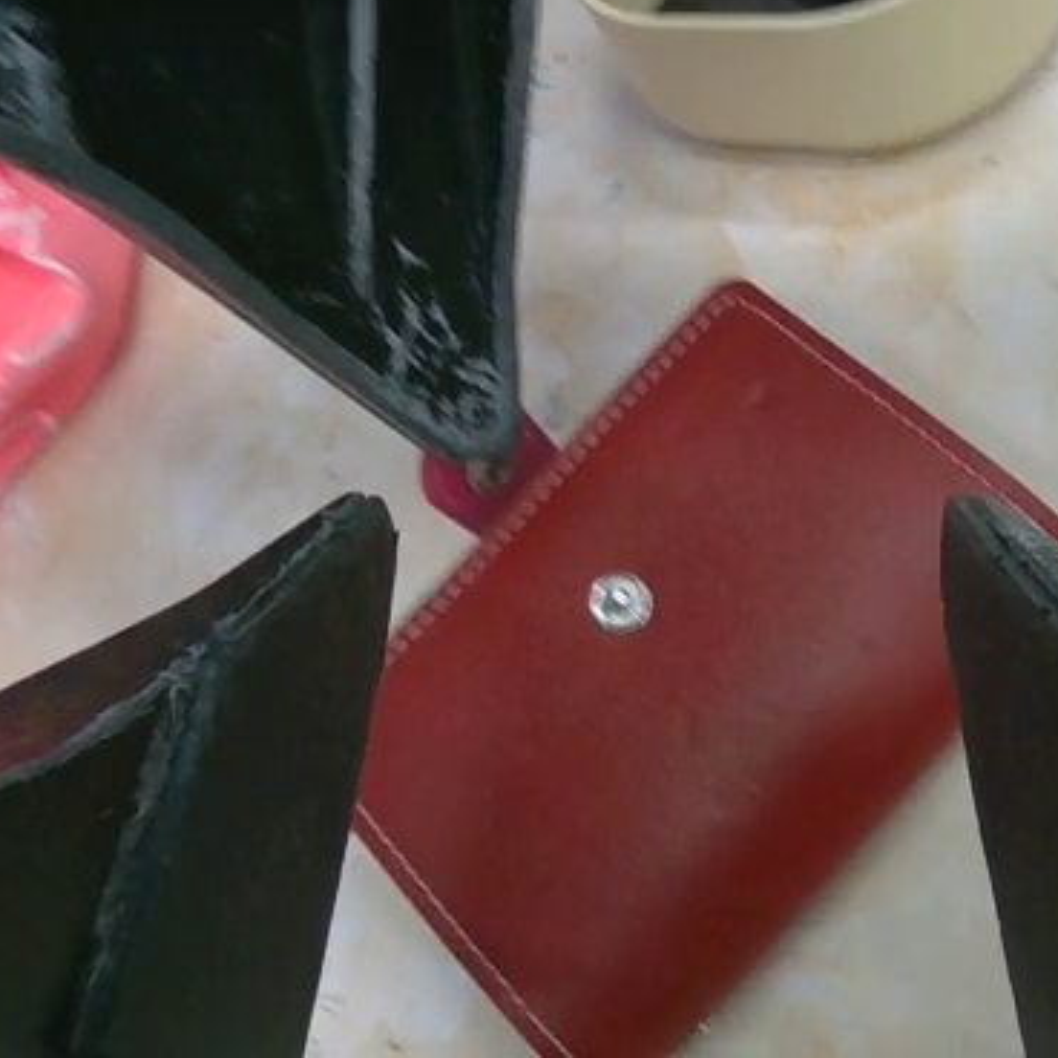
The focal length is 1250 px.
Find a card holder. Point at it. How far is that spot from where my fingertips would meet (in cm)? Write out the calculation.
Where the fingertips would meet: pixel (661, 530), depth ≈ 14.9 cm
Card holder: pixel (662, 725), depth ≈ 18.1 cm
Ahead = object depth - fingertip depth = 18.1 - 14.9 = 3.2 cm
Right of the fingertips ≈ 0.0 cm
Down from the fingertips ≈ 3.3 cm
Total distance = √(ahead² + right² + down²) = √(3.2² + 0.0² + 3.3²) = 4.6 cm
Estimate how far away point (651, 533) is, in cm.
19.4
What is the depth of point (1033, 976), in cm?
11.4
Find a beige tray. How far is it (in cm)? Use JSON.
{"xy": [858, 79], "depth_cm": 23.4}
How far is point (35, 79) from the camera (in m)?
0.132
